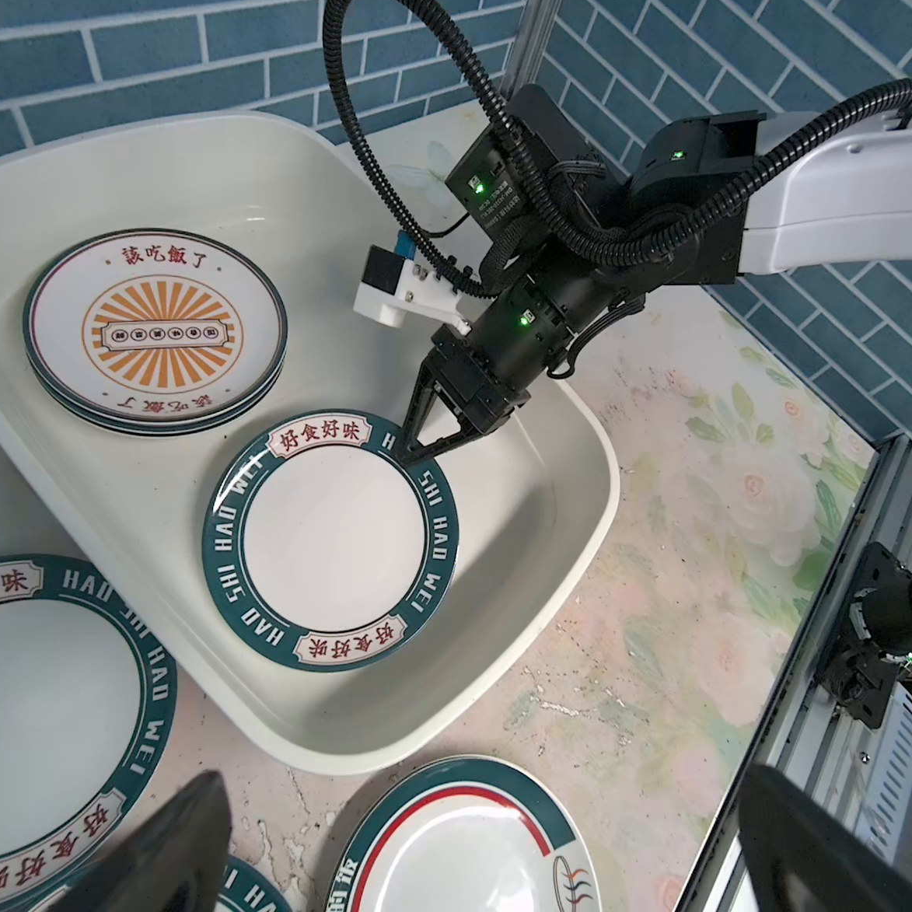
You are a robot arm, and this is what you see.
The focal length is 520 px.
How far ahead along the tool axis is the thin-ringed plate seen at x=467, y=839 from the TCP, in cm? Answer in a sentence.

Counting only the direction the gripper points, the thin-ringed plate seen at x=467, y=839 is ahead of the jaw tips by 15.9 cm.

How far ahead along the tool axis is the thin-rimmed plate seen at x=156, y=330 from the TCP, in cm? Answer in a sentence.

Counting only the direction the gripper points, the thin-rimmed plate seen at x=156, y=330 is ahead of the jaw tips by 37.0 cm.

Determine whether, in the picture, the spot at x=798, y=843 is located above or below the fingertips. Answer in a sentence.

In the picture, the spot at x=798, y=843 is below the fingertips.

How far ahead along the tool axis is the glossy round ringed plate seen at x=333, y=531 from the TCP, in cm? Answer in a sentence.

Counting only the direction the gripper points, the glossy round ringed plate seen at x=333, y=531 is ahead of the jaw tips by 28.9 cm.

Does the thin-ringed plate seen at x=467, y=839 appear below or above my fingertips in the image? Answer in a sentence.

The thin-ringed plate seen at x=467, y=839 appears below the fingertips in the image.

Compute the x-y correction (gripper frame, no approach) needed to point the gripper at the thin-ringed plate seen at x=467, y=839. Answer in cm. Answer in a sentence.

It's 0.6 cm to the left and 27.3 cm down in the gripper's frame.

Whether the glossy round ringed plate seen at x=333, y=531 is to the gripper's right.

No.

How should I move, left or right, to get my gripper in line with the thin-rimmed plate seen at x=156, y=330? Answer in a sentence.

Relative to my fingers, the thin-rimmed plate seen at x=156, y=330 is on my left.

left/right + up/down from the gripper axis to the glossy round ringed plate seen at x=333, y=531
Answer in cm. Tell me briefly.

Move 11.1 cm to the left and 12.2 cm down.

